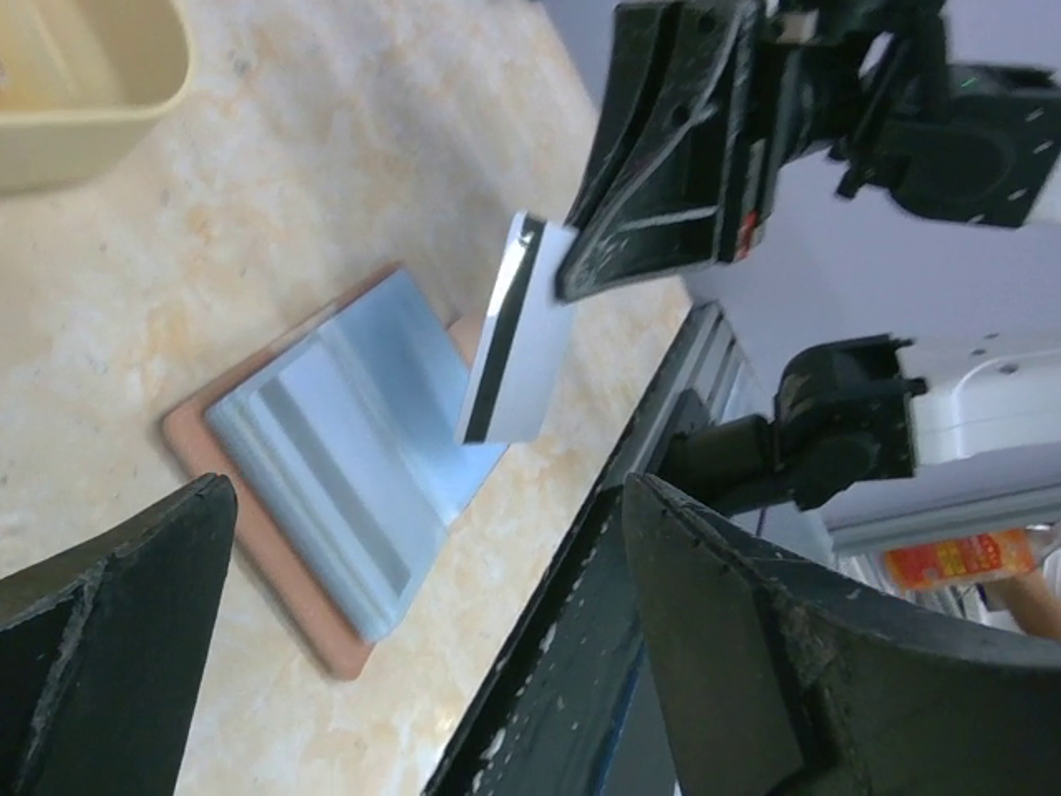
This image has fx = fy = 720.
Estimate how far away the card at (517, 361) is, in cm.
27.0
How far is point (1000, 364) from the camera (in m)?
0.382
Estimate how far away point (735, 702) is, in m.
0.094
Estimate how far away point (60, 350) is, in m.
0.200
